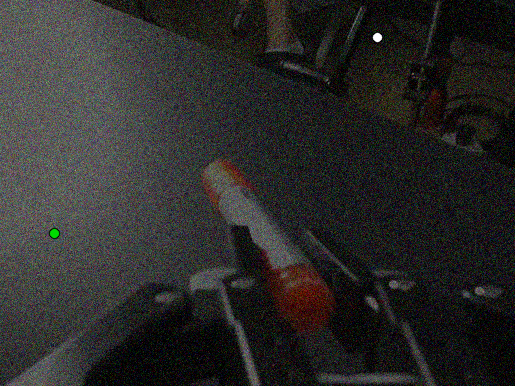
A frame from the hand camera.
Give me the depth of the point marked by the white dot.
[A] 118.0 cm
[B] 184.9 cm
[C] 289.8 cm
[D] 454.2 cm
B
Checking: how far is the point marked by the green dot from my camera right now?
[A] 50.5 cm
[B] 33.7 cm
B
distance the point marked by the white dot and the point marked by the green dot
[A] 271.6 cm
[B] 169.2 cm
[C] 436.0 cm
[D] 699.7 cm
B
